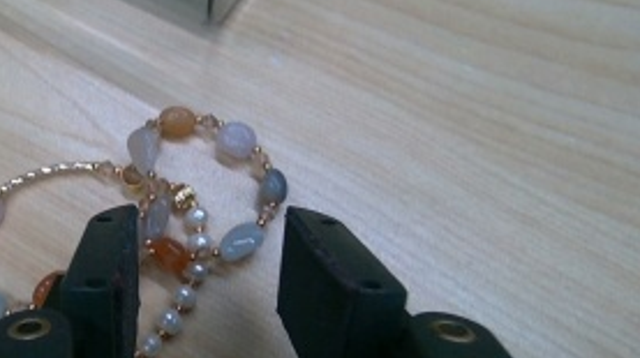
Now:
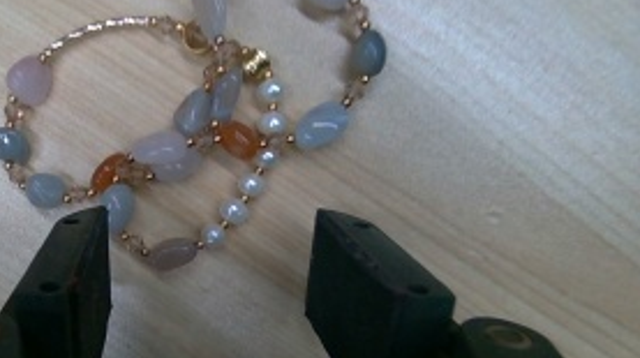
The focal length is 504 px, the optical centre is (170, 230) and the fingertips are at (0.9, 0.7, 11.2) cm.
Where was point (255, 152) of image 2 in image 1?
[185, 264]
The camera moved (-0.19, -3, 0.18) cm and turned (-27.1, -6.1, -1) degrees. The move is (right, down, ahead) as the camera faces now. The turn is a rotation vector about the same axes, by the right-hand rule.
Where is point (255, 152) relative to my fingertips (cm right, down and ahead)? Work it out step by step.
In image 1: (185, 264)
Lens distortion: small
Without the rotation = (185, 264) rotated by (27.1, 6.1, 1) degrees = (245, 13)
Disparity in y = 13 − 152 = -139 px
Pixels from centre = 13 − 230 = -217 px
Depth = (focal length × move down − pixels from centre × move ahead) ÷ disparity = (504 × (-3) − (-217) × 0.18) ÷ (-139) = (-1512 − (-39.06)) ÷ (-139) = -1472.94 ÷ (-139) = 10.6 cm
Right of the camera = (x − centre x) × depth ÷ focal length = (255 − 170) × 10.6 ÷ 504 = 1.8 cm
Down from the camera = (y − centre y) × depth ÷ focal length = (152 − 230) × 10.6 ÷ 504 = -1.6 cm
Offset = (right, down, depth) − fingertips = (1.8, -1.6, 10.6) − (0.9, 0.7, 11.2) = (0.9, -2.3, -0.6) cm
If I closed now, would that point be between the fingertips? no
